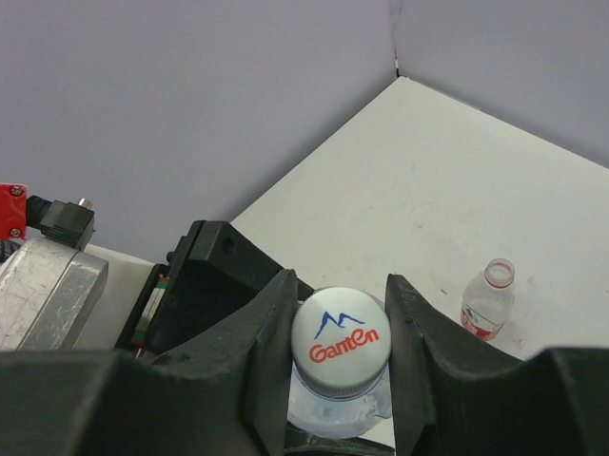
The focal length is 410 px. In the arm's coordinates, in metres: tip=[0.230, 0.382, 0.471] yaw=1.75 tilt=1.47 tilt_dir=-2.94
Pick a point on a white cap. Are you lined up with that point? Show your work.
White cap: pixel (342, 332)
Spot straight below the gripper: (417, 441)
Offset right in the picture ~ 0.004 m
Offset up in the picture ~ -0.027 m (as if seen from straight overhead; perspective puts the point's pixel above the landing spot)
Picture right, in the arm's axes = (cos(yaw), sin(yaw)) = (cos(1.75), sin(1.75)) = (-0.178, 0.984)
Picture up, in the arm's axes = (-sin(yaw), cos(yaw)) = (-0.984, -0.178)
Move = offset right * picture right + offset up * picture up = 0.004 * (-0.178, 0.984) + (-0.027) * (-0.984, -0.178) = (0.026, 0.009) m
Target = tip + move = (0.230, 0.382) + (0.026, 0.009) = (0.256, 0.391) m
Distance to move = sqrt(0.026**2 + 0.009**2) = 0.028 m
Lined up (within 0.02 m)? 0.028 >= 0.02, so no
